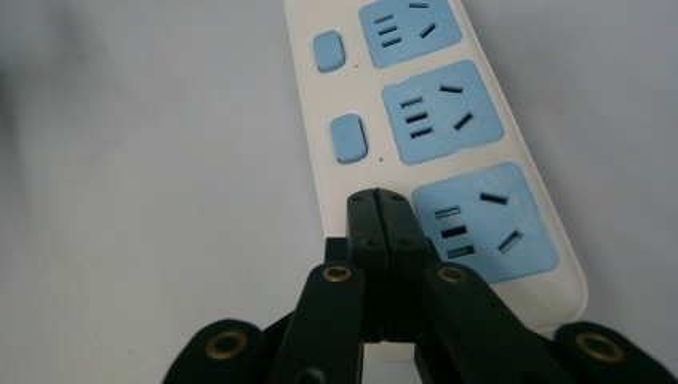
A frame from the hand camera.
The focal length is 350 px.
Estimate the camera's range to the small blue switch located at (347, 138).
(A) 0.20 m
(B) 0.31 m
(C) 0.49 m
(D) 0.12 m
D

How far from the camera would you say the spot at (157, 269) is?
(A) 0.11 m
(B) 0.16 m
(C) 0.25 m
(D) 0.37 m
B

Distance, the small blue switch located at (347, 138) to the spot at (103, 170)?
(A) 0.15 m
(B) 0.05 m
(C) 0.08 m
A

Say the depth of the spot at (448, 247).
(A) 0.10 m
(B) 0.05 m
A

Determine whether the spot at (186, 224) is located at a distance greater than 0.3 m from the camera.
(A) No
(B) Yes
A

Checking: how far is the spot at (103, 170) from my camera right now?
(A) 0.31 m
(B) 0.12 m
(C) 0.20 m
C

